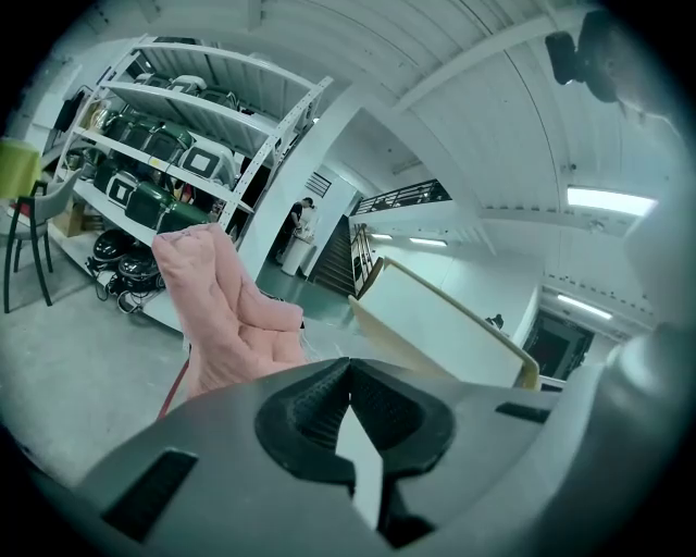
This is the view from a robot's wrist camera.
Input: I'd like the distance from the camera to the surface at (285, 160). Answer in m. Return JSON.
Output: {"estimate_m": 1.16}
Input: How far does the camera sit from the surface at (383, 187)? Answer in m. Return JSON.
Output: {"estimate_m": 6.95}
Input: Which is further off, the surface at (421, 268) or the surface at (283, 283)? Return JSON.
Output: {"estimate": "surface at (421, 268)"}
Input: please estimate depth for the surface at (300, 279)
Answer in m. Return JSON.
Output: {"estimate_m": 3.45}
